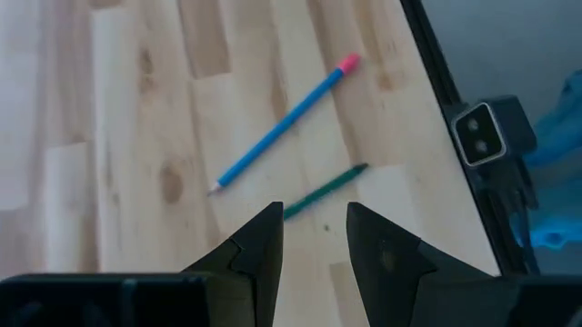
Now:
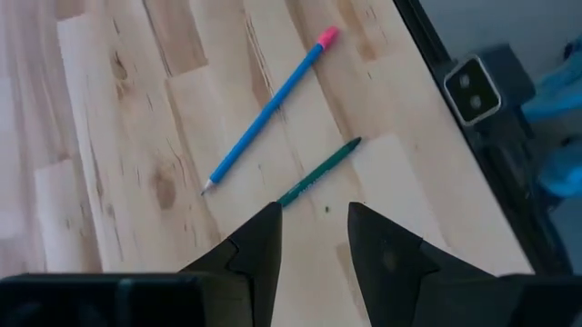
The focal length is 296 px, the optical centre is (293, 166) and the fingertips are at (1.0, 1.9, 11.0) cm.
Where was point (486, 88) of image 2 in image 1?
[493, 135]
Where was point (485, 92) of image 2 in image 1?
[491, 138]
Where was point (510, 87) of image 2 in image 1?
[514, 137]
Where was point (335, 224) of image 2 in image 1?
[332, 243]
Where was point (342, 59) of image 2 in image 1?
[360, 85]
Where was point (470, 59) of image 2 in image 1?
[480, 105]
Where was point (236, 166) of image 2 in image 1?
[245, 172]
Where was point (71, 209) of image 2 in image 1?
[77, 191]
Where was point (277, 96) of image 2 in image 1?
[294, 113]
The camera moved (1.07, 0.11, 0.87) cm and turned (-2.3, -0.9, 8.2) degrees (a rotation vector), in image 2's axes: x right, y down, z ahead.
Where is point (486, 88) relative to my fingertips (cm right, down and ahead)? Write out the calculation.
Same point in image 1: (493, 135)
Lens distortion: small
With the camera's turn undone = (493, 135) rotated by (2.3, 0.9, -8.2) degrees = (494, 93)
Parallax in x = 494 - 486 = 8 px, too small to triangulate
Estimated depth ≈ 20.0 cm
Right of the camera ≈ 13.3 cm
Down from the camera ≈ -5.3 cm
From the fingertips = (right, down, depth) - fingertips = (13.3, -5.3, 20.0) - (1.0, 1.9, 11.0) = (12.3, -7.2, 9.0) cm
Is that point where the fingertips would close? no
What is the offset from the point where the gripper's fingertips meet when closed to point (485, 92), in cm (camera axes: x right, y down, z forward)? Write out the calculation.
Same point in image 1: (491, 138)
Lens distortion: small
With the camera's turn undone = (491, 138) rotated by (2.3, 0.9, -8.2) degrees = (492, 97)
Parallax in x = 492 - 485 = 7 px, too small to triangulate
Estimated depth ≈ 20.3 cm
Right of the camera ≈ 13.3 cm
Down from the camera ≈ -5.2 cm
From the fingertips = (right, down, depth) - fingertips = (13.3, -5.2, 20.3) - (1.0, 1.9, 11.0) = (12.3, -7.1, 9.3) cm
Is that point where the fingertips would close? no
